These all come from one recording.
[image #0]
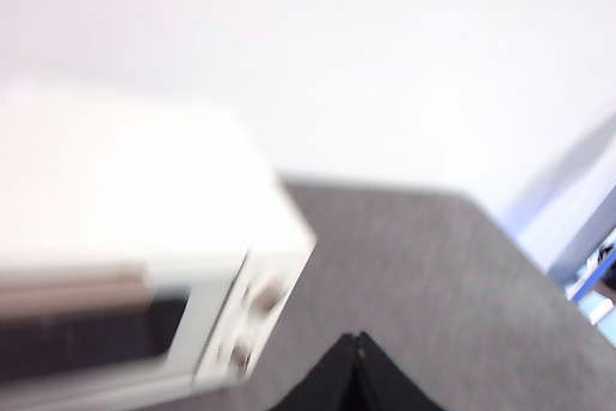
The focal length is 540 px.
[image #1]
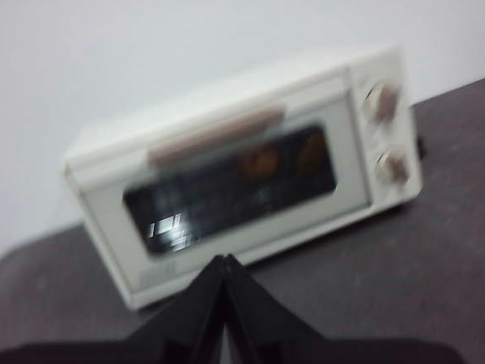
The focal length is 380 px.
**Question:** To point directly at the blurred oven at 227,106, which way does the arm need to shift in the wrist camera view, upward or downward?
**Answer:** up

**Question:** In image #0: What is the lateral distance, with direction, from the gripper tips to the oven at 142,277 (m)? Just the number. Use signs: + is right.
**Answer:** -0.15

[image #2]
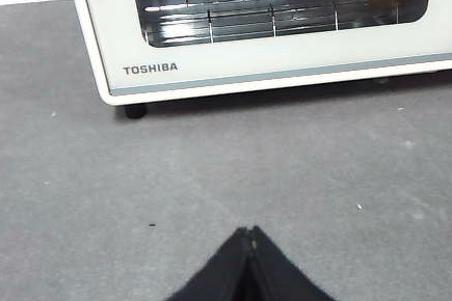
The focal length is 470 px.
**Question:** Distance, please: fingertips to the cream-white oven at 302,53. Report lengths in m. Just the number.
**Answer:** 0.28

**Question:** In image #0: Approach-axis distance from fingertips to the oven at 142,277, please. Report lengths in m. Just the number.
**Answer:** 0.24

